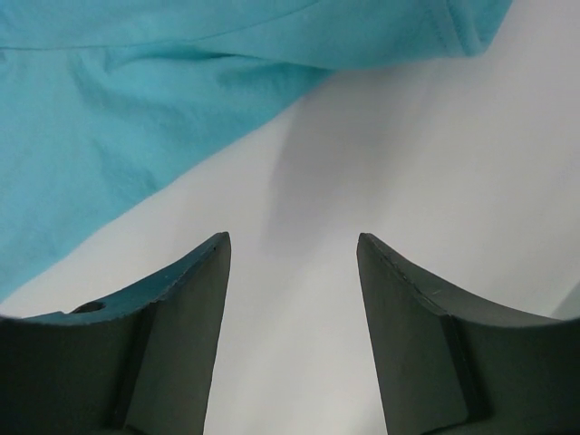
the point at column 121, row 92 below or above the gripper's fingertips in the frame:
above
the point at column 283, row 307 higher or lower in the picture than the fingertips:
lower
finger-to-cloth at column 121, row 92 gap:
12.5 centimeters
